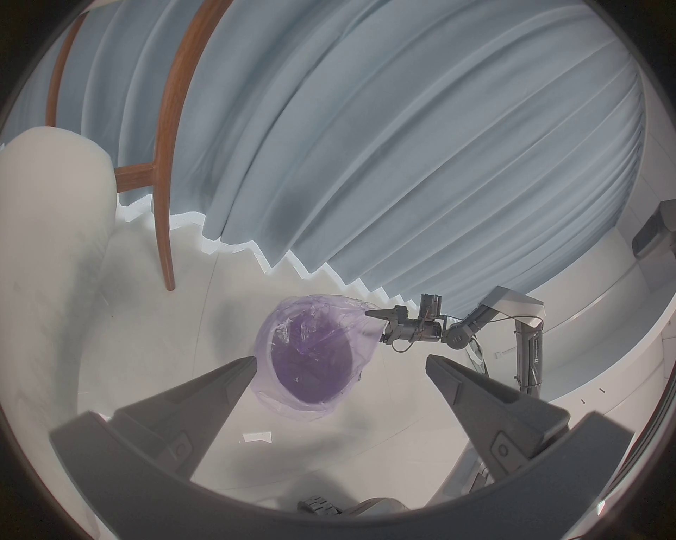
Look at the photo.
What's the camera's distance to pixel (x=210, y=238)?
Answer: About 51.8 cm from the camera.
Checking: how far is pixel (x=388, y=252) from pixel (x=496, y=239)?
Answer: The distance is about 67.8 cm.
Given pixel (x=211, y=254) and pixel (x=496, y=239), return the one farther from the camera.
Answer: I'd go with pixel (x=496, y=239).
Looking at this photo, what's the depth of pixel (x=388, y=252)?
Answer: Looks like 73.0 cm.
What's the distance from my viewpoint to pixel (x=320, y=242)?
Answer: 69.3 cm from the camera.
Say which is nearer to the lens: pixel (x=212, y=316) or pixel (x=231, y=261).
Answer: Pixel (x=212, y=316) is closer.
